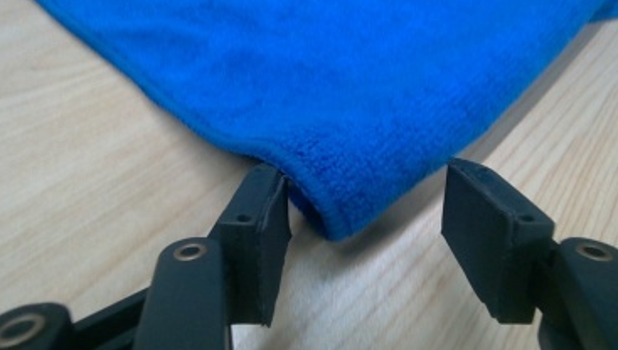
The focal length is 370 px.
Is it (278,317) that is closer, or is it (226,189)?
(278,317)

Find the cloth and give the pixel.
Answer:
[349,66]

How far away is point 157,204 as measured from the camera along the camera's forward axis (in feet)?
0.413

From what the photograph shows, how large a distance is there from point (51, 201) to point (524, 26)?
190mm

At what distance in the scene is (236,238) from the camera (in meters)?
0.070

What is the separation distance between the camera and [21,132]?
0.142m

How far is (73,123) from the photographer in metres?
0.144

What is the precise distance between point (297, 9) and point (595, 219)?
0.152 metres

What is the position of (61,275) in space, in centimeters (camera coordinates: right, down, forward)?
(-7.4, 3.0, 11.4)

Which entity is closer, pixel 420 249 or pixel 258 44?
pixel 420 249

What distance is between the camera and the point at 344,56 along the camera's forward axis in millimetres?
158

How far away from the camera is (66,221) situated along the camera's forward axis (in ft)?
0.404

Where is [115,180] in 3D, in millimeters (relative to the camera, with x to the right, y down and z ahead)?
(-67, 2, 131)

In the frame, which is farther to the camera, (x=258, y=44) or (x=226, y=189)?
(x=258, y=44)

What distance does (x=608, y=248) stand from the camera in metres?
0.061

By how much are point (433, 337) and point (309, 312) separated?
36mm

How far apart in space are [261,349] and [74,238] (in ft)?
0.229

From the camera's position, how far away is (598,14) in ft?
0.576
